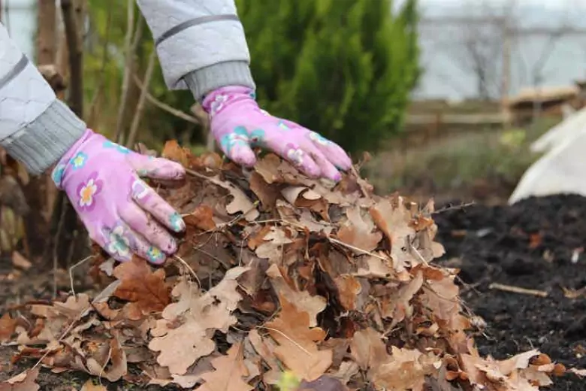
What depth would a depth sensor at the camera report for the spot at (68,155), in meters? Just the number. 1.4
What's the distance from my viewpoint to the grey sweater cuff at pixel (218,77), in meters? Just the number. 1.6
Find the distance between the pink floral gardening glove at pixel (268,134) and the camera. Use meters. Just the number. 1.5
